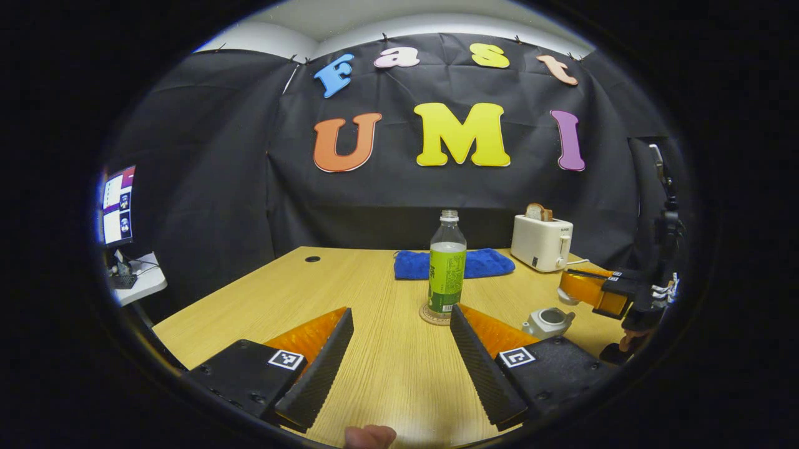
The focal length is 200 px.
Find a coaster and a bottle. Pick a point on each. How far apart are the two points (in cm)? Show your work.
Coaster: pixel (437, 318), depth ≈ 29.3 cm
Bottle: pixel (447, 244), depth ≈ 28.5 cm
Offset across the image ≈ 14.2 cm
Depth offset = 29.3 - 28.5 = 0.8 cm
Total distance = √(offset across the image² + depth offset²) = √(14.2² + 0.8²) = 14.2 cm
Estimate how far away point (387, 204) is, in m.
0.682
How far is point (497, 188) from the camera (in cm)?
60.5
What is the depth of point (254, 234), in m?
0.687
